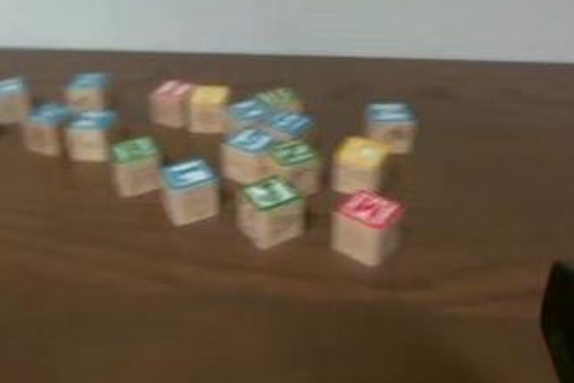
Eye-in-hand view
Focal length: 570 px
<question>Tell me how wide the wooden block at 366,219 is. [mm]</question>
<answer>43 mm</answer>
